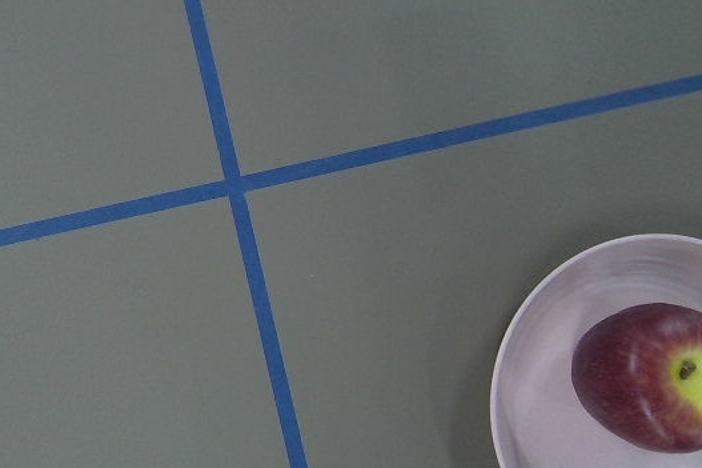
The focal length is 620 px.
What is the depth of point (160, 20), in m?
0.381
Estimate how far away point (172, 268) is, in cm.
37.2
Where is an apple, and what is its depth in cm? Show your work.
Pixel: (638, 360)
Opposite edges: (636, 306), (636, 444)
Size in the image = 444 - 306 = 138 px
True size: about 7.2 cm
Distance from the camera = focal length * true size / size in the image = 620 * 7.2 / 138 = 32.3 cm
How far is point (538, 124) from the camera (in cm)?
38.3
